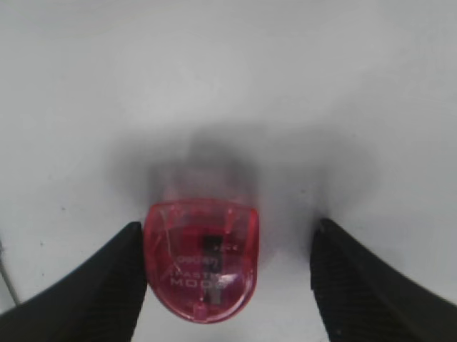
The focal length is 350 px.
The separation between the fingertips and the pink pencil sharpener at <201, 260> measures 1.7 centimetres.
